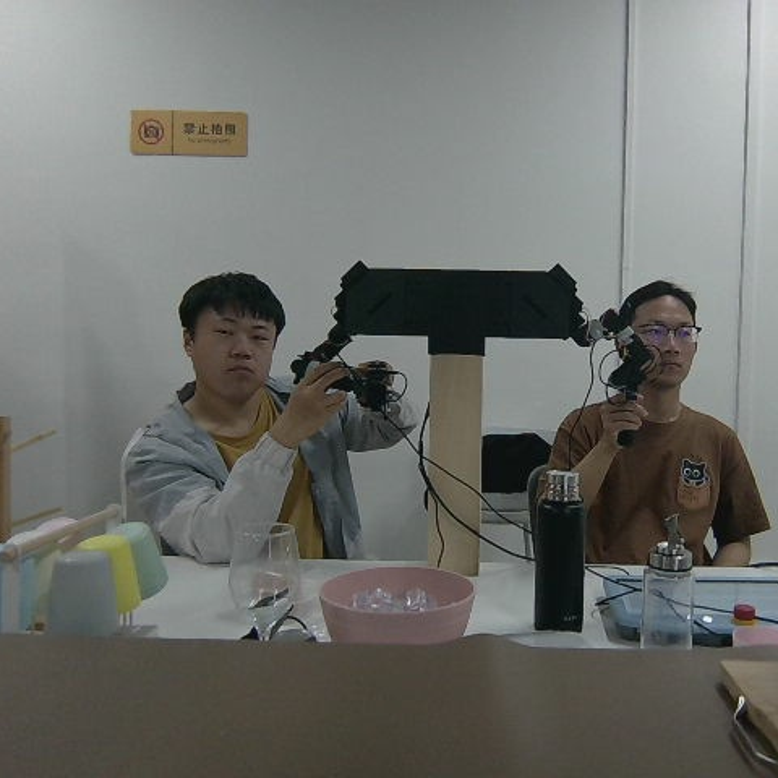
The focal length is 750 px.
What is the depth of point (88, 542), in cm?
88.0
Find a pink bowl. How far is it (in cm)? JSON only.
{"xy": [352, 624], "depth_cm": 84.8}
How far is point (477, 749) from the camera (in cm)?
54.4
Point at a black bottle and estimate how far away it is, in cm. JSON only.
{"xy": [561, 509], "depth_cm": 104.7}
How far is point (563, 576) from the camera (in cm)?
104.7
